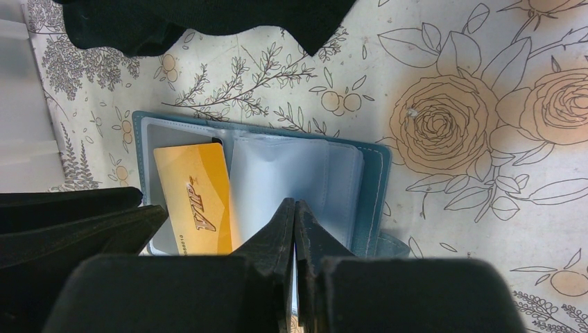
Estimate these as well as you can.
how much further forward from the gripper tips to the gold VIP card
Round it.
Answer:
The axial distance from the jaws to the gold VIP card is 3 cm.
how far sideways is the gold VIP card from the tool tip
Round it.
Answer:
The lateral shift required before the jaws line up with the gold VIP card is 6 cm left.
